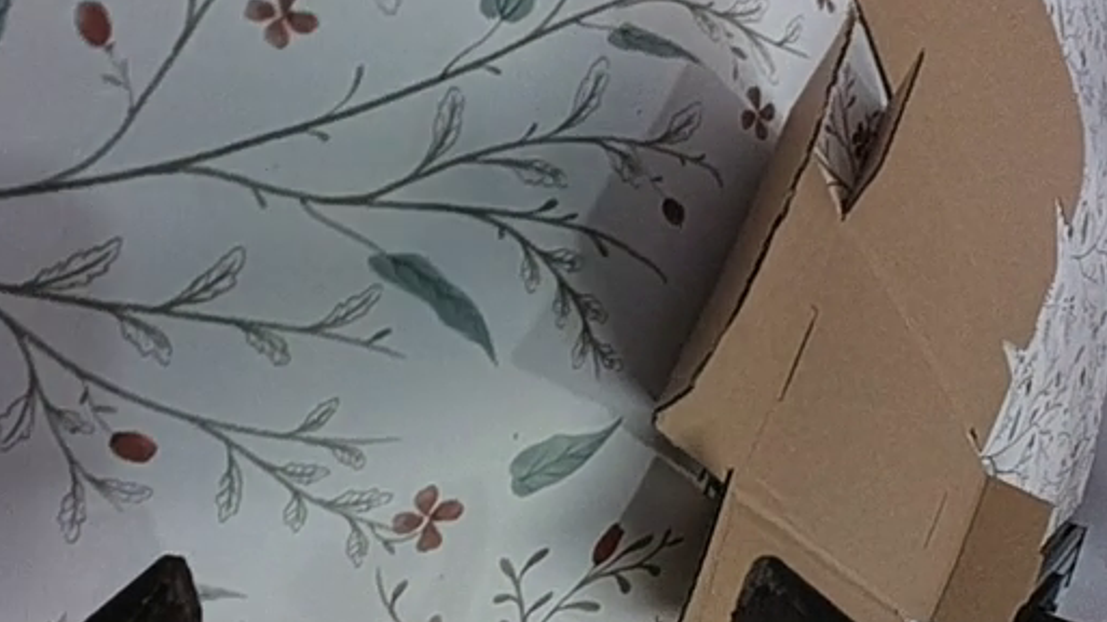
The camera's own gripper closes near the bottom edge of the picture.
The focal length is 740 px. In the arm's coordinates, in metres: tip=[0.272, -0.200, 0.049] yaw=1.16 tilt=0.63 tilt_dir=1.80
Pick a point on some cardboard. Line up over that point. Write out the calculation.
Cardboard: at (840, 385)
Going straight down, the gripper lands at: (340, 484)
Error right in the picture ~ 0.166 m
Error up in the picture ~ -0.006 m (measured in the arm's xy plane; from this camera angle, the point appears above the landing spot)
Picture right, in the arm's axes = (cos(yaw), sin(yaw)) = (cos(1.16), sin(1.16)) = (0.399, 0.917)
Picture up, in the arm's axes = (-sin(yaw), cos(yaw)) = (-0.917, 0.399)
Move = error right * picture right + error up * picture up = 0.166 * (0.399, 0.917) + (-0.006) * (-0.917, 0.399) = (0.072, 0.150) m
New position = tip + move = (0.272, -0.200) + (0.072, 0.150) = (0.344, -0.050) m
Distance to move = sqrt(0.072**2 + 0.150**2) = 0.166 m
Lined up to begin with (within 0.02 m)? 0.166 >= 0.02, so no
